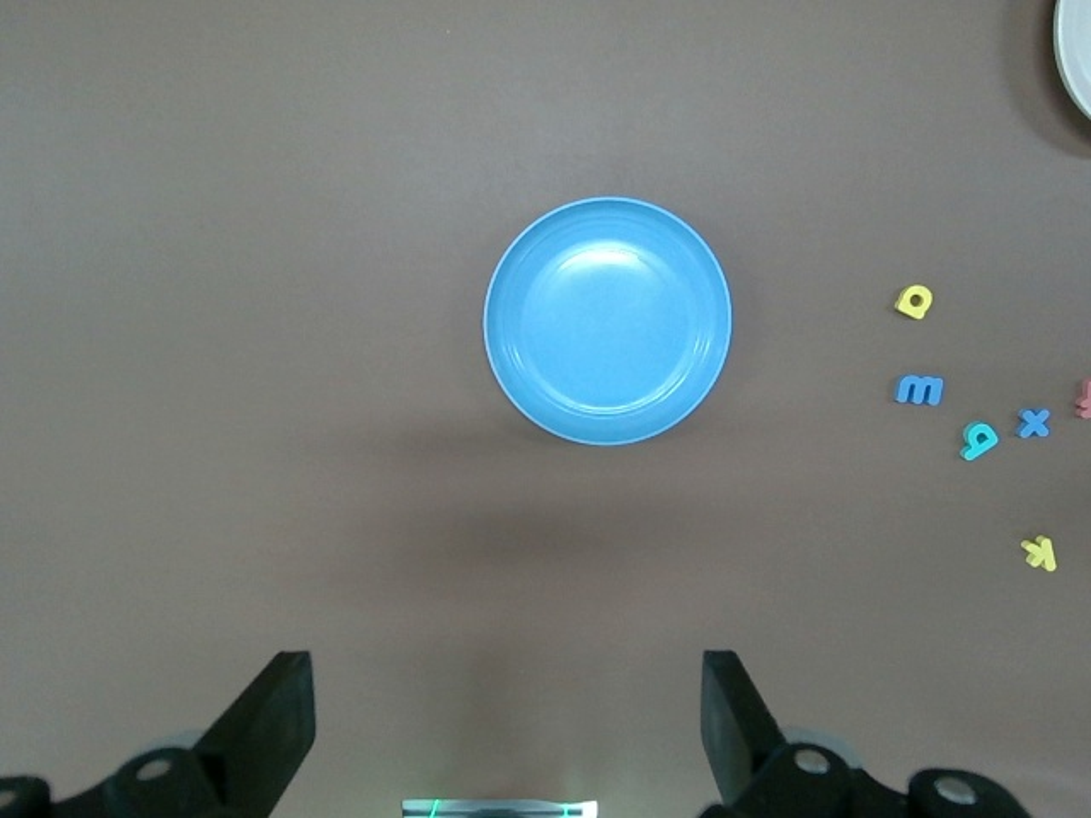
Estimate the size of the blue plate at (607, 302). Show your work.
Physical span ~ 19.5 cm
Opposite edges: (484, 321), (730, 321)
Span in the image = 730 - 484 = 246 px
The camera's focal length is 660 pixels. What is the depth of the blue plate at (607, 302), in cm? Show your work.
Distance = focal length * physical span / span in the image = 660 * 19.5 / 246 = 52.3 cm
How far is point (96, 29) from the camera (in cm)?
50.3
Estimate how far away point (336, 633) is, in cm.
60.7
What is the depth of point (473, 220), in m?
0.531
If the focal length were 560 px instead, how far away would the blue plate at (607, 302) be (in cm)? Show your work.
Distance = focal length * physical span / span in the image = 560 * 19.5 / 246 = 44.4 cm
